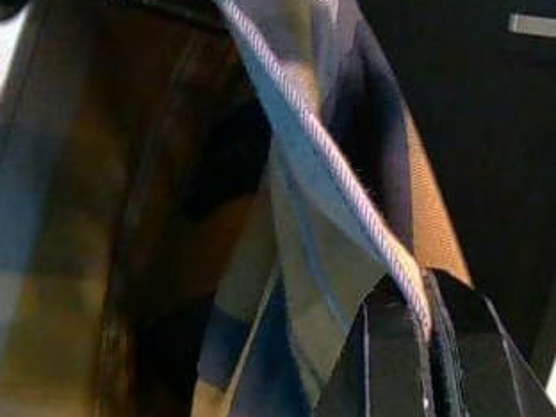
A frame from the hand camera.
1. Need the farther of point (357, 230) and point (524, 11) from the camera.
Point (524, 11) sits farther back.
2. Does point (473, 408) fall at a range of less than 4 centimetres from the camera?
No.
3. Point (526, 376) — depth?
8 centimetres from the camera.
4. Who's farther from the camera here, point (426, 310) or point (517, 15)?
Point (517, 15) lies farther out.
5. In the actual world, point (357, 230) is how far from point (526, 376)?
It's about 3 centimetres.
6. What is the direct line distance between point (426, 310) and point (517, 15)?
About 97 centimetres apart.
